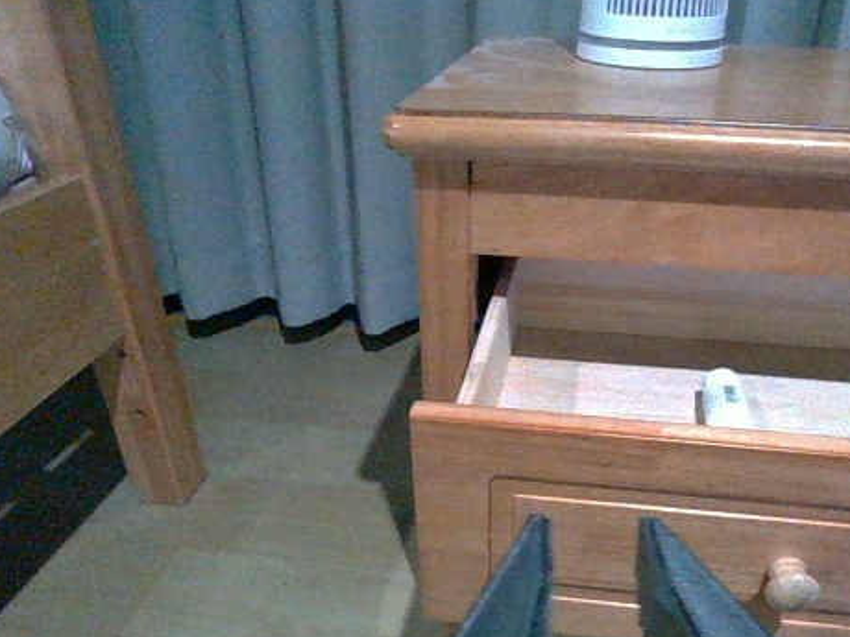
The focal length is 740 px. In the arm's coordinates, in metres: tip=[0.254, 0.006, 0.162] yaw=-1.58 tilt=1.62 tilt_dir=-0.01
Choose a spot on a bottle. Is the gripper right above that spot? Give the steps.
Bottle: pixel (725, 399)
Going straight down, the gripper lands: below the image
Offset right in the image ≈ 0.132 m
Offset up in the image ≈ 0.349 m
Image right, in the arm's axes = (cos(yaw), sin(yaw)) = (cos(-1.58), sin(-1.58)) = (-0.009, -1.000)
Image up, in the arm's axes = (-sin(yaw), cos(yaw)) = (1.000, -0.009)
Move = offset right × image right + offset up × image up = 0.132 × (-0.009, -1.000) + 0.349 × (1.000, -0.009) = (0.348, -0.135) m
New position = tip + move = (0.254, 0.006) + (0.348, -0.135) = (0.602, -0.129) m
Distance to move = √(0.348² + (-0.135)²) = 0.373 m
Lined up (within 0.02 m)? 0.373 ≥ 0.02, so no
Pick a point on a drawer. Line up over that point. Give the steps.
Drawer: pixel (764, 517)
Going straight down, the gripper lands: below the image
Offset right in the image ≈ 0.108 m
Offset up in the image ≈ 0.195 m
Image right, in the arm's axes = (cos(yaw), sin(yaw)) = (cos(-1.58), sin(-1.58)) = (-0.009, -1.000)
Image up, in the arm's axes = (-sin(yaw), cos(yaw)) = (1.000, -0.009)
Move = offset right × image right + offset up × image up = 0.108 × (-0.009, -1.000) + 0.195 × (1.000, -0.009) = (0.194, -0.110) m
New position = tip + move = (0.254, 0.006) + (0.194, -0.110) = (0.448, -0.104) m
Distance to move = √(0.194² + (-0.110)²) = 0.223 m
Already lined up (within 0.02 m)? 0.223 ≥ 0.02, so no
